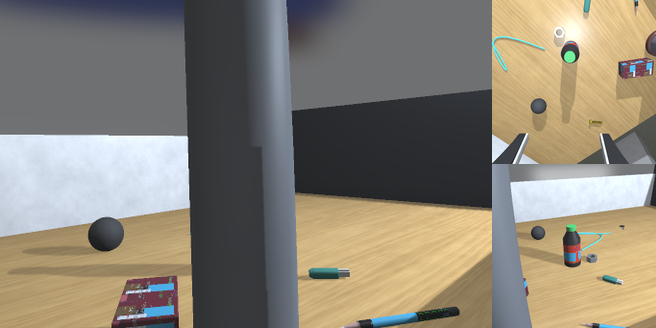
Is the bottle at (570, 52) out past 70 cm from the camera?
no
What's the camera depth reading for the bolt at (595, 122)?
Somewhere near 59.2 cm.
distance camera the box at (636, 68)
45.2 cm, roughly.
